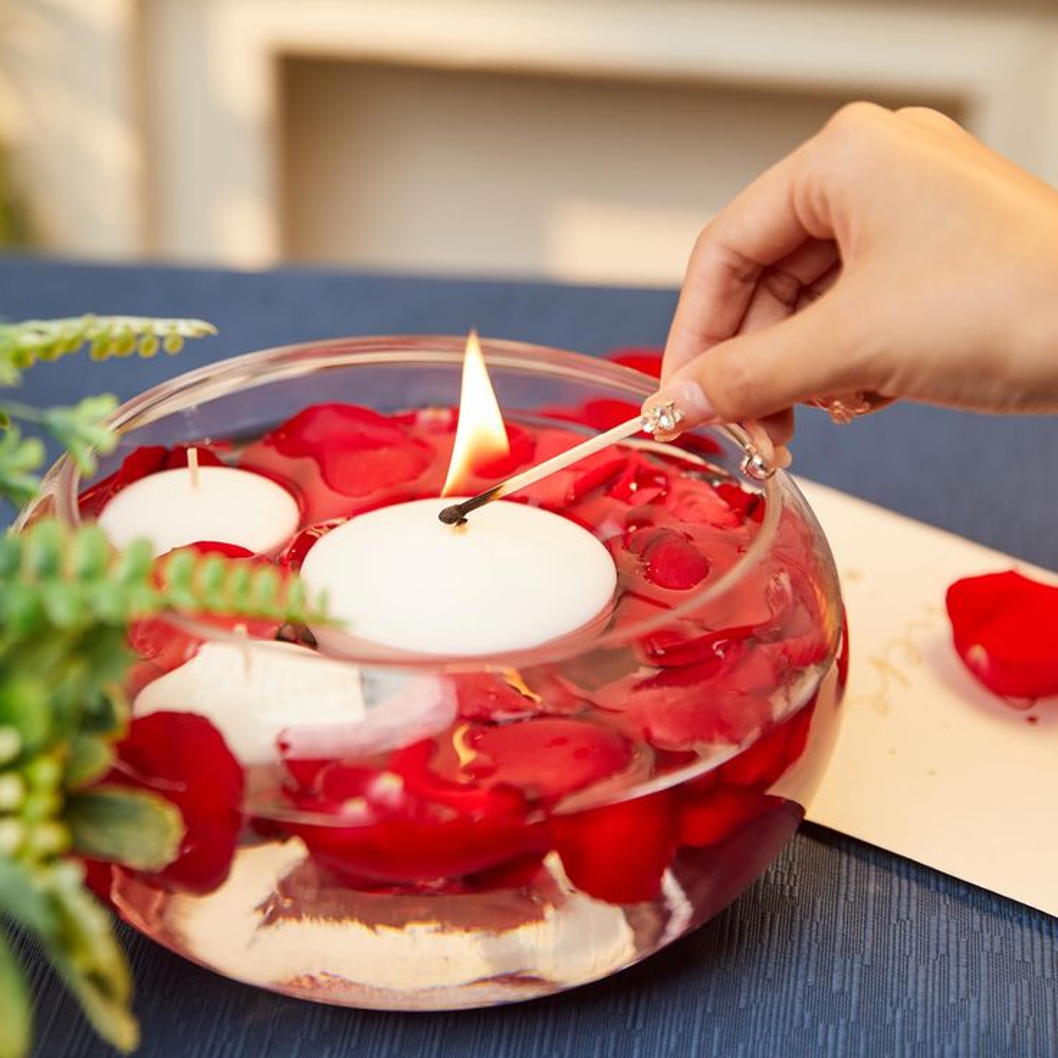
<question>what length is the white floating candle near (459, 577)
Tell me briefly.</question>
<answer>Looks like 2.8 inches.</answer>
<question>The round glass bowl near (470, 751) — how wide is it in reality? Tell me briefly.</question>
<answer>6.1 inches, roughly.</answer>
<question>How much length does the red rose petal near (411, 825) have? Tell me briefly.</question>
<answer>2.0 inches end to end.</answer>
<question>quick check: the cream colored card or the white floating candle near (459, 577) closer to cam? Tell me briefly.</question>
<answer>Closer: the white floating candle</answer>
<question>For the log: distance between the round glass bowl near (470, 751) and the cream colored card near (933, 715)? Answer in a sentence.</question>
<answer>That's roughly 7.5 inches.</answer>
